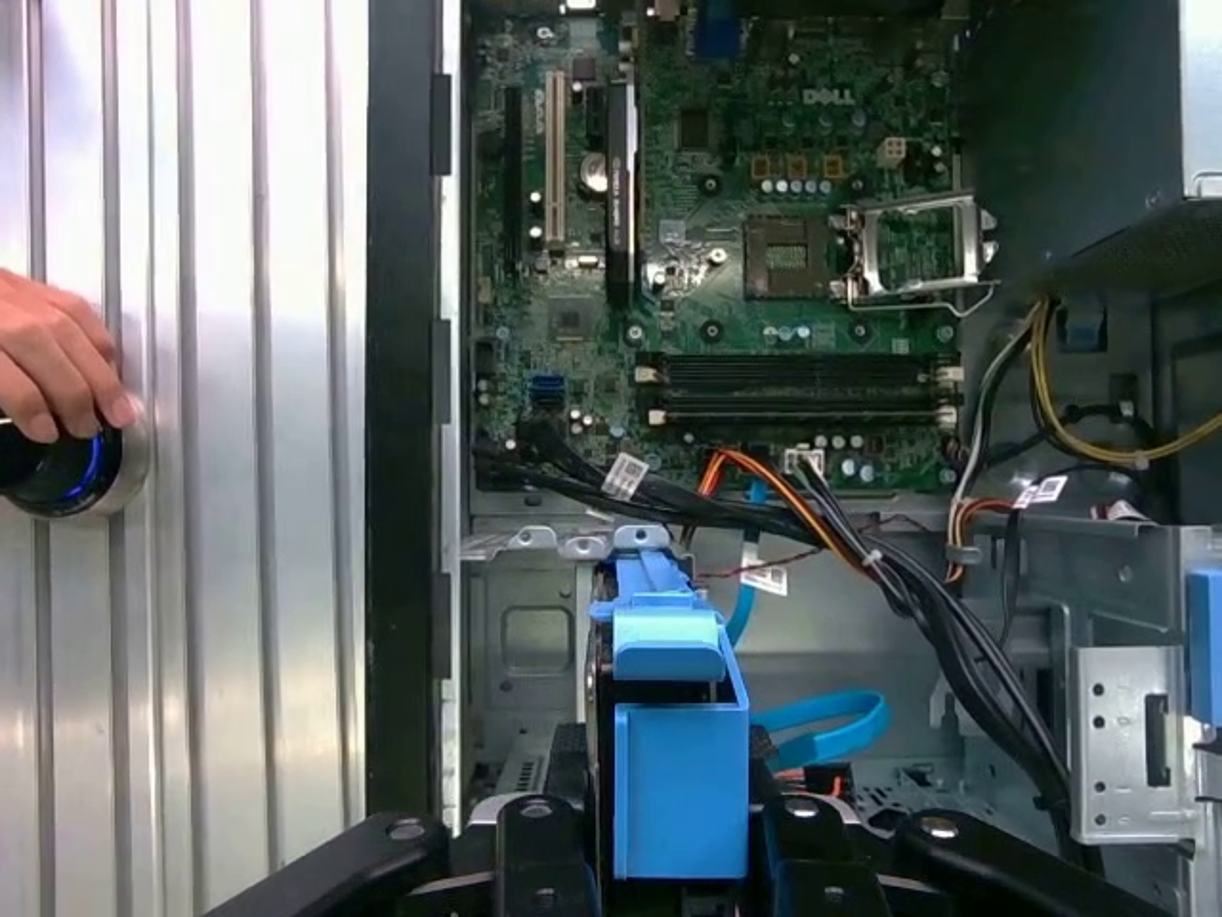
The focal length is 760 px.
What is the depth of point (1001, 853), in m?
0.10
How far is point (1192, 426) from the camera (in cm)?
36.4
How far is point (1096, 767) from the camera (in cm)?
23.2
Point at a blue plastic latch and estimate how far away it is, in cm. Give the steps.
Position in the image: (1203, 581)
Edge pixels: (1204, 570), (1204, 723)
Size in the image = 723 - 570 = 153 px
Real size ≈ 4.6 cm
Depth = focal length · real size / size in the image = 760 · 4.6 / 153 = 22.8 cm
